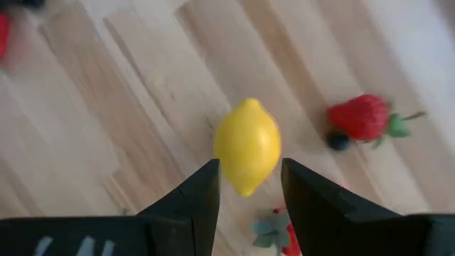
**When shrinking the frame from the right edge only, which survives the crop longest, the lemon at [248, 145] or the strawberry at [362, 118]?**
The lemon.

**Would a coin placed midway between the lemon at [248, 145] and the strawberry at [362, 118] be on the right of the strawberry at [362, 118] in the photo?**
No.

